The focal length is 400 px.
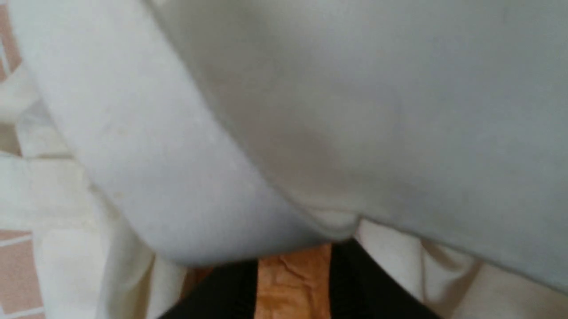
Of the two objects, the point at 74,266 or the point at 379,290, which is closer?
the point at 379,290

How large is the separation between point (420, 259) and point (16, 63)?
220mm

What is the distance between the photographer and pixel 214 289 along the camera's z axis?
0.276 ft

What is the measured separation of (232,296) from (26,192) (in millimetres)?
94

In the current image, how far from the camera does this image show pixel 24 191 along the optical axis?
135 millimetres

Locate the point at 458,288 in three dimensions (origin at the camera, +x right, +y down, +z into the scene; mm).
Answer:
(74, 53, 173)

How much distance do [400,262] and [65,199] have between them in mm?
131

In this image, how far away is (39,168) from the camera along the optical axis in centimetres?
13.6

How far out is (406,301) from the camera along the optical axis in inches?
3.14

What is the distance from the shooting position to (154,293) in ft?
0.403

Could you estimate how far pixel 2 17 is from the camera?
20.5cm

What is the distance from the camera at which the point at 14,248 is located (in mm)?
220

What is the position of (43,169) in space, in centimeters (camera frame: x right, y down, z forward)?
(-8.2, 0.2, 13.5)

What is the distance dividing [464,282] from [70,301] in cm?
15.3

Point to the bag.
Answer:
(355, 110)

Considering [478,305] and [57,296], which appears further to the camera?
[478,305]

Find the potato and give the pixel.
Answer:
(293, 284)

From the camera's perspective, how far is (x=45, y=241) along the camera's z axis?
0.135 m

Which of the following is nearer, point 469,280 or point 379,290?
point 379,290
